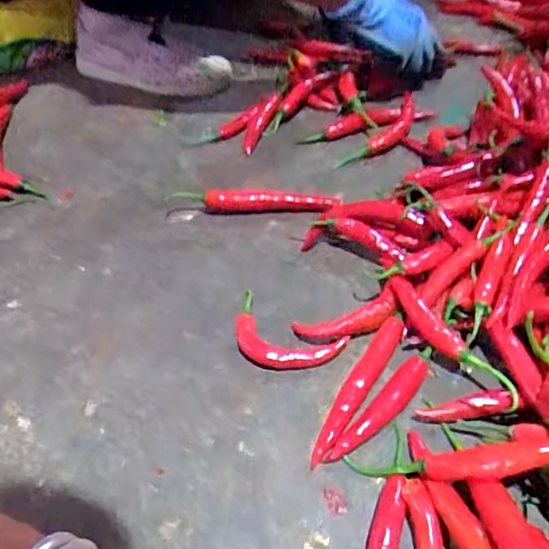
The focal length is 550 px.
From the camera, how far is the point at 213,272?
20.26 inches

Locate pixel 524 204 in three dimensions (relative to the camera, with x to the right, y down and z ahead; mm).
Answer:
(206, -57, 449)

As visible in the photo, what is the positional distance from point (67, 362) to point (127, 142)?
1.079ft

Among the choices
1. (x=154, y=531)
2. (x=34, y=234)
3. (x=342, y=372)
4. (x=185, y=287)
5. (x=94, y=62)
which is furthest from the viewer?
(x=94, y=62)

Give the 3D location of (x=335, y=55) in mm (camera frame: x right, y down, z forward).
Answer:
(80, -289, 721)

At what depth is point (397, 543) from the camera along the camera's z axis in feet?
1.12

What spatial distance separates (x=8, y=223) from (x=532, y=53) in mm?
623

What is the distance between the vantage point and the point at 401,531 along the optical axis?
0.34 metres

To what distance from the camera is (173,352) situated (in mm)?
461

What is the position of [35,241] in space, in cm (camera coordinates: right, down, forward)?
(-24.6, -3.4, 56.1)

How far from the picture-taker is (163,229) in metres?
0.56

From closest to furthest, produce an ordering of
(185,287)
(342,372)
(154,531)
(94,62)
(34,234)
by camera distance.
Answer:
(154,531) → (342,372) → (185,287) → (34,234) → (94,62)

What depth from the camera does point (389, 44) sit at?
679 millimetres

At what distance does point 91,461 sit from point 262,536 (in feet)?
0.45

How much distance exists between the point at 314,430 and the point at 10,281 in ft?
1.08

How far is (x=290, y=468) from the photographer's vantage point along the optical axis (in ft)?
1.26

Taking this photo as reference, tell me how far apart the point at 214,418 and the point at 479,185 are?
0.32m

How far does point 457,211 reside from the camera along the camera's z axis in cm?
48.9

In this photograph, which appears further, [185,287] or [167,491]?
[185,287]

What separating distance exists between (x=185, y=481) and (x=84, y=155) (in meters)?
0.43

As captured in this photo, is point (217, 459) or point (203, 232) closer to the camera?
point (217, 459)

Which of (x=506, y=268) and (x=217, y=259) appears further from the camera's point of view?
(x=217, y=259)

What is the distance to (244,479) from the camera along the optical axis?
0.38m
